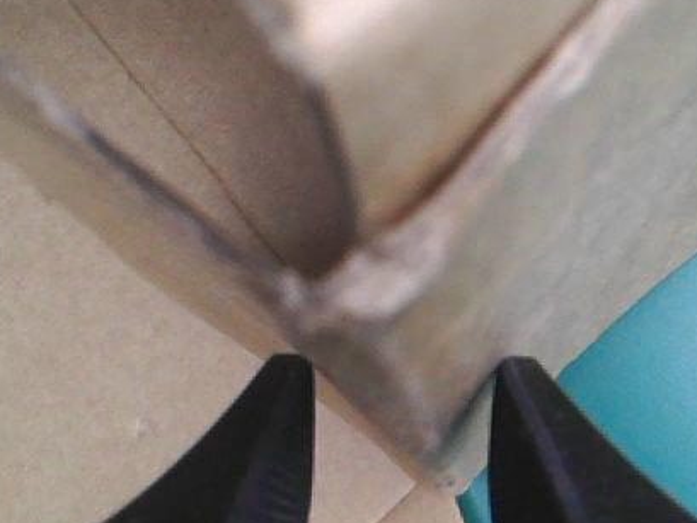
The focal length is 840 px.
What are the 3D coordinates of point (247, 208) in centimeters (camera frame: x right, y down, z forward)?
(-3.1, -1.7, 26.5)

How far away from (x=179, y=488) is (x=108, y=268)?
0.676 ft

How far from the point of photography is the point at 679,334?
0.223m

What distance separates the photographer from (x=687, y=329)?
223 mm

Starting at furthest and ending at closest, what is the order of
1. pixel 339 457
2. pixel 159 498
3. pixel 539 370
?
pixel 339 457 → pixel 539 370 → pixel 159 498

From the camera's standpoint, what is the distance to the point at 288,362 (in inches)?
4.51

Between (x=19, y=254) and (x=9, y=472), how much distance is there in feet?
0.230

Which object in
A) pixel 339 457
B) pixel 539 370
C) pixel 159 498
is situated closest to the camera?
pixel 159 498

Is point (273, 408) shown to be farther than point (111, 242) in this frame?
No

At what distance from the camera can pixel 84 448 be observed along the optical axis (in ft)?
0.901

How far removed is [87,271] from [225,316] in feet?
0.175

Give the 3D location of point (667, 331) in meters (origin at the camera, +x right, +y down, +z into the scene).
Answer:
(0.085, 0.019, 0.224)

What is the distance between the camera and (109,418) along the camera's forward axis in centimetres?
27.3

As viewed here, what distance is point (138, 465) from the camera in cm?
26.8

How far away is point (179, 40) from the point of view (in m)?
0.281

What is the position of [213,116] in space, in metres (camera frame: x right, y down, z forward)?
(-0.044, -0.047, 0.273)

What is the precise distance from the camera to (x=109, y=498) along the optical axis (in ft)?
0.885

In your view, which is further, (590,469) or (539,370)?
(539,370)

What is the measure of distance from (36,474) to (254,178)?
116mm

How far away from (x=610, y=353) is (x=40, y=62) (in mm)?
215

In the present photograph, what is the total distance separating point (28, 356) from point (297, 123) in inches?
4.61

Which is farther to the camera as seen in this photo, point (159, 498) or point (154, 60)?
point (154, 60)

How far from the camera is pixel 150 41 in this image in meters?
0.285
